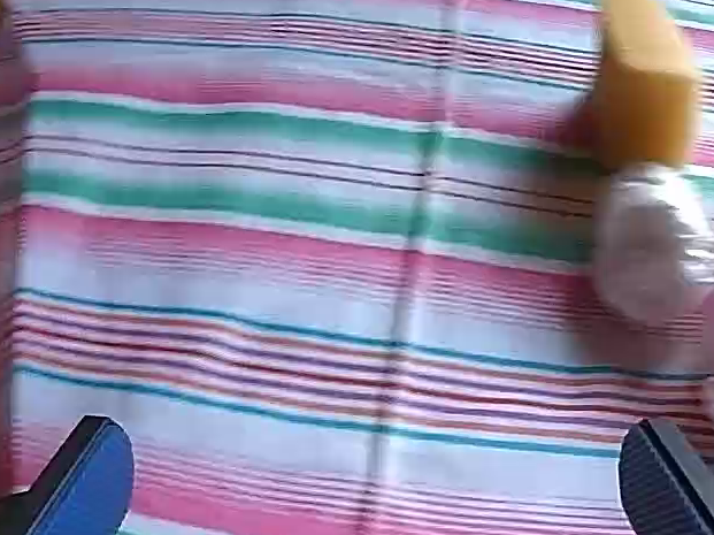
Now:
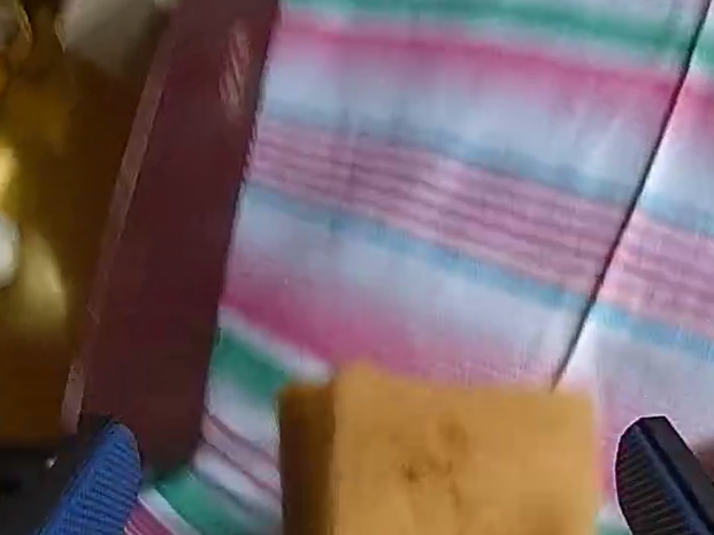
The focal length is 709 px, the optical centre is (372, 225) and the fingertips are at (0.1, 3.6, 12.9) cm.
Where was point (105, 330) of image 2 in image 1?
out of view
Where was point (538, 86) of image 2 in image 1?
[293, 259]
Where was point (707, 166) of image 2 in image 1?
[451, 315]
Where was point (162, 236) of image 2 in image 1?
out of view
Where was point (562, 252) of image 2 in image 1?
[345, 393]
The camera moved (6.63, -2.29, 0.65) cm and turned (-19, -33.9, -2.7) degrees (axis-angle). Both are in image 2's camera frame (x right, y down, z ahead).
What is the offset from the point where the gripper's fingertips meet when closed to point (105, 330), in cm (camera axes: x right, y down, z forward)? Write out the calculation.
In image 1: out of view, so can't triangulate
Depth by eye ≈ 17.9 cm
Right of the camera ≈ -7.2 cm
Down from the camera ≈ 2.8 cm
Offset = (right, down, depth) - fingertips = (-7.2, 2.8, 17.9) - (0.1, 3.6, 12.9) = (-7.3, -0.8, 5.0) cm
Between the fingers? no
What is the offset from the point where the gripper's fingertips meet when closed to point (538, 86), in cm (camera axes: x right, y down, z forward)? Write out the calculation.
In image 1: (293, 259)
Lens distortion: small
Without the rotation = (293, 259) rotated by (19, 33.9, 2.7) degrees = (758, 7)
Disparity in x = 758 - 538 = 220 px
Pixels from centre = 758 - 372 = 386 px
Depth = (focal length * move right - pixels from centre * move ahead) / disparity = (709 * 6.63 - 386 * 0.65) / 220 = (4700.67 - 250.9) / 220 = 4449.77 / 220 = 20.2 cm
Right of the camera ≈ 4.9 cm
Down from the camera ≈ -4.1 cm
Offset = (right, down, depth) - fingertips = (4.9, -4.1, 20.2) - (0.1, 3.6, 12.9) = (4.8, -7.7, 7.3) cm
Between the fingers? no
